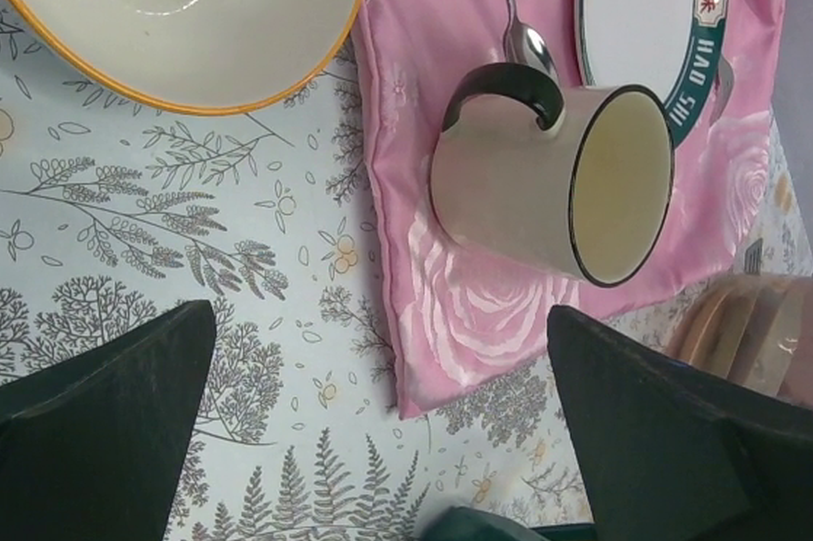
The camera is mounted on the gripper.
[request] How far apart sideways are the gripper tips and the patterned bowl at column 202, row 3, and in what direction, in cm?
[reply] left 5.8 centimeters
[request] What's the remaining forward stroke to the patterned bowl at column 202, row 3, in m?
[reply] ~0.096 meters
